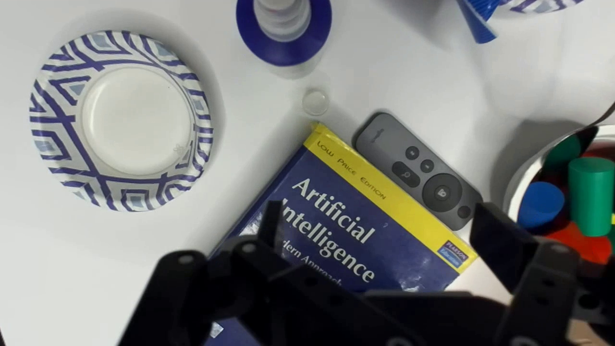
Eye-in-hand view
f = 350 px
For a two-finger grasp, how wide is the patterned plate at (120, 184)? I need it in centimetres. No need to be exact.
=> 15 centimetres
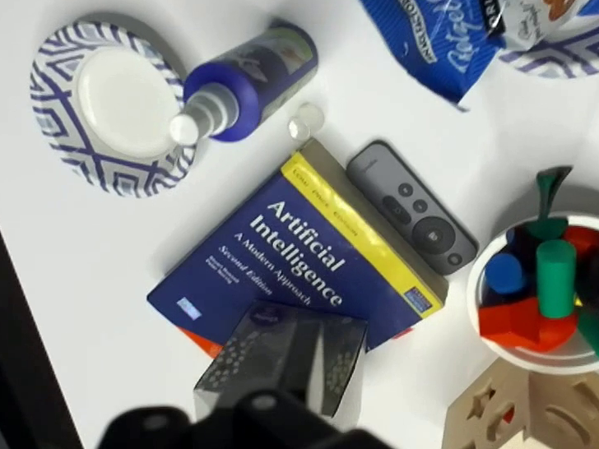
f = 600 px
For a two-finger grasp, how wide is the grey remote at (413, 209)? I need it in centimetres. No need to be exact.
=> 5 centimetres
